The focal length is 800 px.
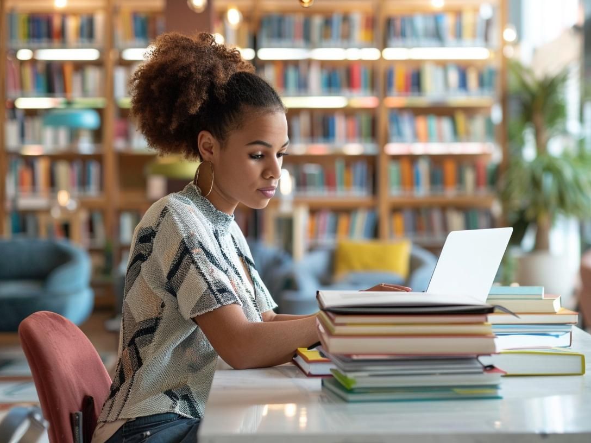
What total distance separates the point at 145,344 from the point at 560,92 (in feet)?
20.5

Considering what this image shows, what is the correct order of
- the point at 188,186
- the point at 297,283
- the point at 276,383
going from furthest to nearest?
1. the point at 297,283
2. the point at 188,186
3. the point at 276,383

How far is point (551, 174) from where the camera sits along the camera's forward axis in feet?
22.0

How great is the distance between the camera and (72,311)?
5.30 meters

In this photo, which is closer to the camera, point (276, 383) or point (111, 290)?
point (276, 383)

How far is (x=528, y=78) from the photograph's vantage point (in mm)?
7068

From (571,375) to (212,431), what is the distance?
1.93 feet

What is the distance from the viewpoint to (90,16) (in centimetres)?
723

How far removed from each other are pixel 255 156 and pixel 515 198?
5614mm

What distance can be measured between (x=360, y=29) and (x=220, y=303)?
20.1ft

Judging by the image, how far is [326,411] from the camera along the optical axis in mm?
1017

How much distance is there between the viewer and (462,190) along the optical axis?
7157 mm

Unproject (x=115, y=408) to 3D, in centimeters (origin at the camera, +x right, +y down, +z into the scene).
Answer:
(-29, 30, 131)

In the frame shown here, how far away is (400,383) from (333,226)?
6.12 meters

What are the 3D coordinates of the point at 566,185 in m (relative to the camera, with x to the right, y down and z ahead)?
(2.25, -0.30, 6.59)

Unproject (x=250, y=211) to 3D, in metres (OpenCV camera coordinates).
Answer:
(-0.40, -0.09, 7.21)

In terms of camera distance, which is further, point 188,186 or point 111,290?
point 111,290

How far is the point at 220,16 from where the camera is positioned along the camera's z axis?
732 cm

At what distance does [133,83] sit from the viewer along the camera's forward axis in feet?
5.25

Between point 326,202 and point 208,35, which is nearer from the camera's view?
point 208,35

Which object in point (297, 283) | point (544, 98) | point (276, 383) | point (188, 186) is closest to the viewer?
point (276, 383)

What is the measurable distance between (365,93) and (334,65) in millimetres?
421

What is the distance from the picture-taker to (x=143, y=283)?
4.52 ft
